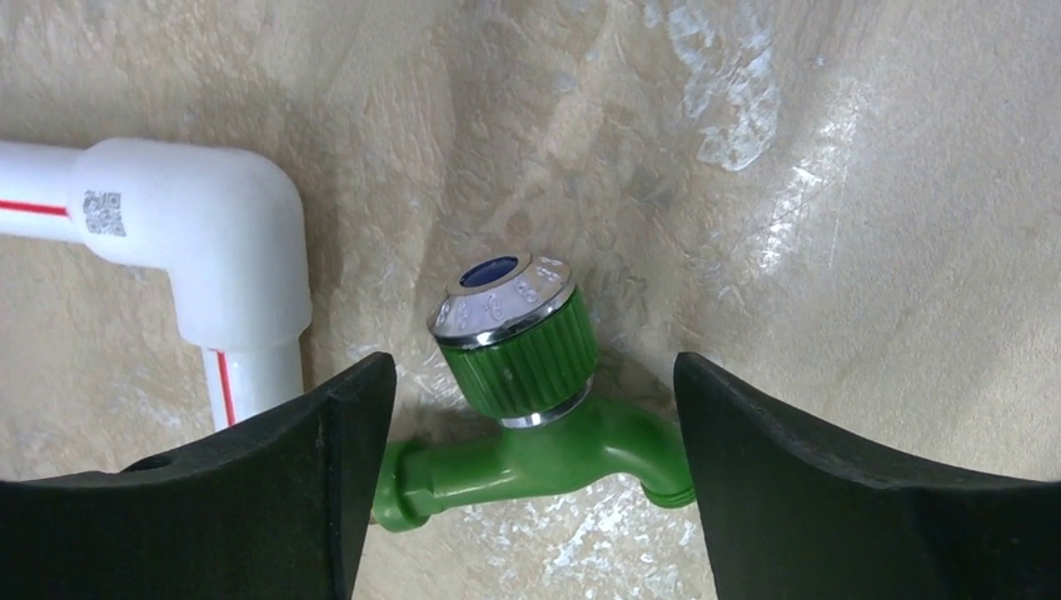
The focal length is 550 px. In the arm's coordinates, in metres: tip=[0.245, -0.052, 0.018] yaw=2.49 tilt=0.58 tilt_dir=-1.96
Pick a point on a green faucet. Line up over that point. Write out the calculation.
Green faucet: pixel (509, 318)
Spot straight below the gripper: (534, 364)
Error right in the picture ≈ -0.001 m
Error up in the picture ≈ 0.022 m
Picture right, in the arm's axes = (cos(yaw), sin(yaw)) = (cos(2.49), sin(2.49)) = (-0.795, 0.606)
Picture up, in the arm's axes = (-sin(yaw), cos(yaw)) = (-0.606, -0.795)
Move = error right × picture right + error up × picture up = -0.001 × (-0.795, 0.606) + 0.022 × (-0.606, -0.795) = (-0.013, -0.018) m
Target = tip + move = (0.245, -0.052) + (-0.013, -0.018) = (0.232, -0.070) m
Length of the move = √((-0.013)² + (-0.018)²) = 0.022 m
Lined up already (within 0.02 m)? 0.022 ≥ 0.02, so no
